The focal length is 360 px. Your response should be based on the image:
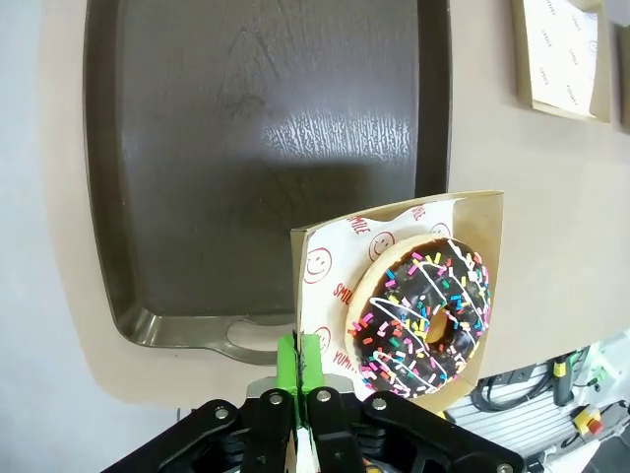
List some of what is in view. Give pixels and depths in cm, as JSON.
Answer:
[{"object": "paper-lined cardboard box", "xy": [399, 222], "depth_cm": 16.4}]

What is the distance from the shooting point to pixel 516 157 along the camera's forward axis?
0.303 meters

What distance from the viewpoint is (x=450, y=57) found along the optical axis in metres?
0.240

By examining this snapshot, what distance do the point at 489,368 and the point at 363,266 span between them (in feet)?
1.083

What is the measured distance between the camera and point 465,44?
0.865 ft

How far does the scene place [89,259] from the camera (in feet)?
0.930

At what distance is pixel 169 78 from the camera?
24.4 cm

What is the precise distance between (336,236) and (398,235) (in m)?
0.034

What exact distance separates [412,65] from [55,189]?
329 mm

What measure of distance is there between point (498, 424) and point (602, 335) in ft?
1.166

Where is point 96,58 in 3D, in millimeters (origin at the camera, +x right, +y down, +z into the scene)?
(-172, -144, 218)

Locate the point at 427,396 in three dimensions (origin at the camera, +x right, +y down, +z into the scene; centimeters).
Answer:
(7.0, 9.6, 19.8)

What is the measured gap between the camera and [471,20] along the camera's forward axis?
256mm

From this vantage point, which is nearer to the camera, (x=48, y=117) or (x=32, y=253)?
(x=48, y=117)

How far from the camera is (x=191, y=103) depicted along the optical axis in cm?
25.3

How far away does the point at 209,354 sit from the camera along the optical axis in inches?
12.94

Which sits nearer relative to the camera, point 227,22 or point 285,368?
point 285,368

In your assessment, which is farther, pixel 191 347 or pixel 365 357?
pixel 191 347
